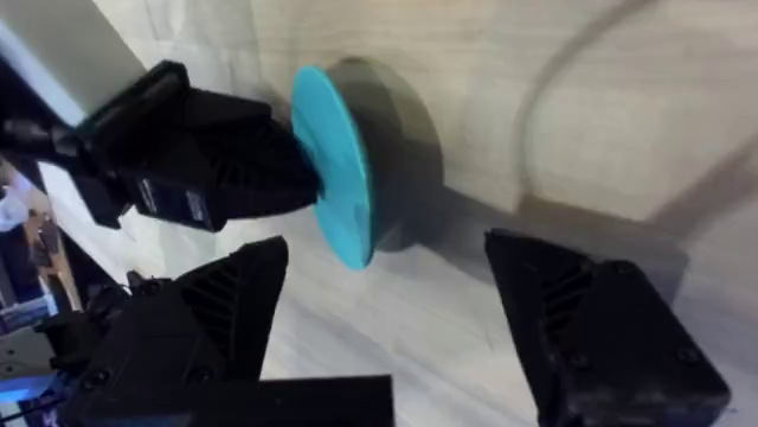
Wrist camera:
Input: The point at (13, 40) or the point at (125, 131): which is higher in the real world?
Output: The point at (13, 40)
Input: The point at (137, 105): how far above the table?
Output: ~8.3cm
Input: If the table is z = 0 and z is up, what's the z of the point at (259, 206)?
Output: ~5.2cm
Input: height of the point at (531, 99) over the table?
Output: ~0.0cm
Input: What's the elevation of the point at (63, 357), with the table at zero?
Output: ~12.6cm
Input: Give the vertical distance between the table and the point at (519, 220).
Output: ~0.0cm
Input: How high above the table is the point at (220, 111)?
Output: ~3.9cm
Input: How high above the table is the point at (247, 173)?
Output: ~5.2cm
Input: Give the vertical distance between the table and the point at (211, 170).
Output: ~7.1cm
